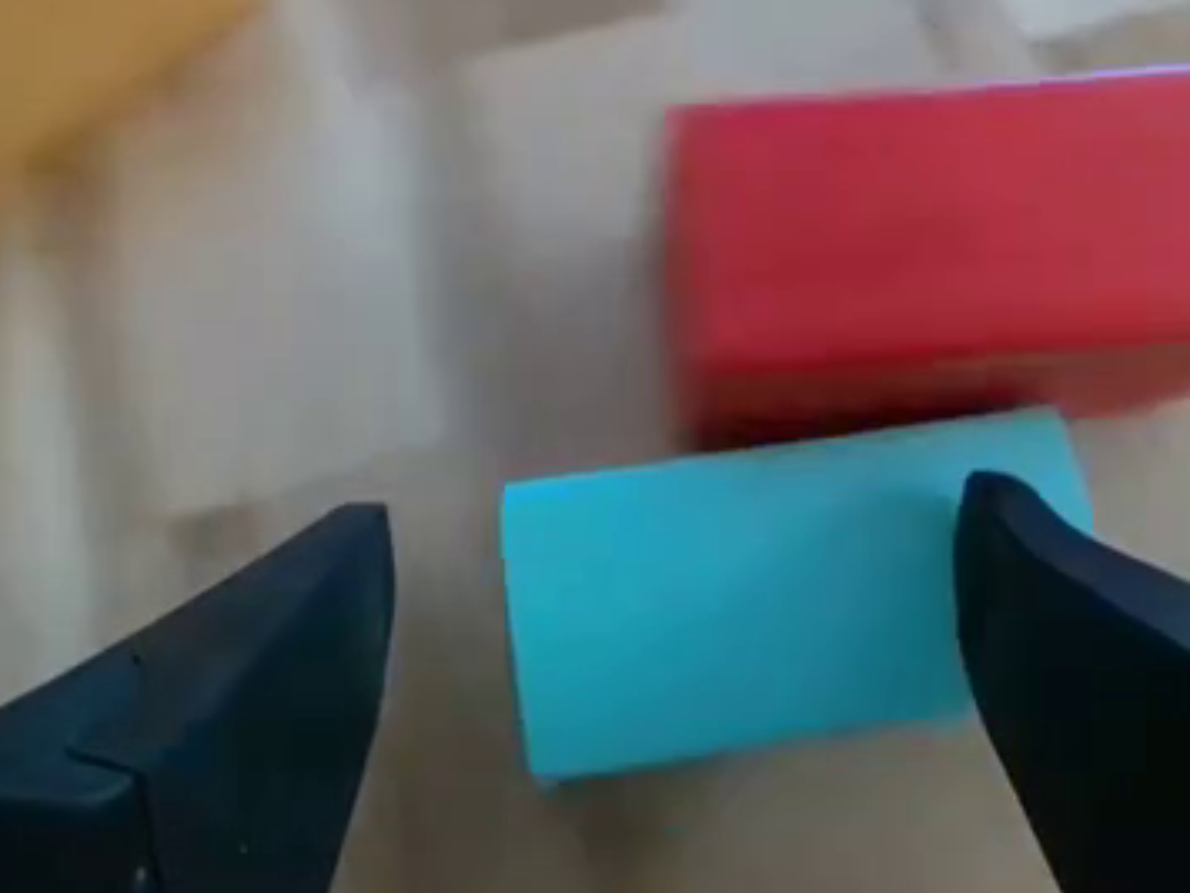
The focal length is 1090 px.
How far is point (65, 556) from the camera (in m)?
0.116
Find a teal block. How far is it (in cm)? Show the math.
Location: (727, 576)
Opposite edges: (780, 447), (823, 735)
Apparent size = sqrt((823 - 780)^2 + (735 - 447)^2) = 291 px
Physical size: about 2.6 cm
Distance from the camera = focal length * physical size / apparent size = 1090 * 2.6 / 291 = 9.7 cm
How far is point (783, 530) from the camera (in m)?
0.101
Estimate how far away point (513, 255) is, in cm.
12.5
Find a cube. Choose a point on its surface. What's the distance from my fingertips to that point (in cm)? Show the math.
Where the fingertips would meet: pixel (690, 547), depth: about 10.9 cm
Cube: pixel (994, 245), depth: about 9.4 cm
Forward = object depth - fingertip depth = 9.4 - 10.9 = -1.5 cm
Right of the fingertips: about 2.5 cm
Down from the fingertips: about -2.8 cm
Straight-line distance = sqrt(forward^2 + right^2 + down^2) = sqrt((-1.5)^2 + 2.5^2 + (-2.8)^2) = 4.0 cm
